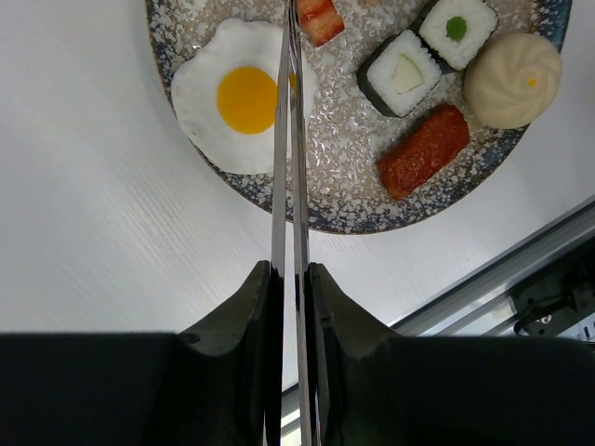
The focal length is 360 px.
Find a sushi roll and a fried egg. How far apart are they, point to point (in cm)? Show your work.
Sushi roll: at (400, 73), depth ~ 22.3 cm
Fried egg: at (224, 90), depth ~ 21.5 cm
Gap across the image ~ 10.8 cm
Depth gap = 22.3 - 21.5 = 0.8 cm
Distance = sqrt(gap across the image**2 + depth gap**2) = sqrt(10.8**2 + 0.8**2) = 10.8 cm
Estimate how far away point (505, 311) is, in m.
0.333
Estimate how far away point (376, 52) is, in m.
0.228
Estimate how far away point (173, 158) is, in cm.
24.2
